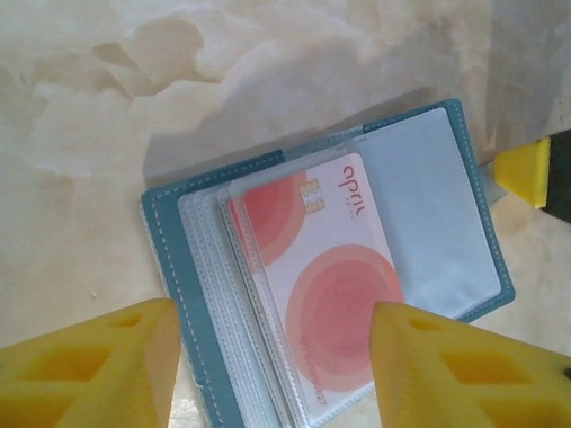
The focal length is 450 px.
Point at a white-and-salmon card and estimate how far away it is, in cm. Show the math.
Pixel: (318, 239)
Endpoints: (292, 175), (366, 386)
Apparent span = sqrt((366 - 292)^2 + (386 - 175)^2) = 224 px
Real span: about 8.5 cm
Distance from the camera = focal length * real span / apparent span = 450 * 8.5 / 224 = 17.1 cm
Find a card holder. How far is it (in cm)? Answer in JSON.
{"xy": [438, 247], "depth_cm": 20.5}
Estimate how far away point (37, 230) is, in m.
0.134
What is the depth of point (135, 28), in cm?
15.6
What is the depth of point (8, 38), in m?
0.136
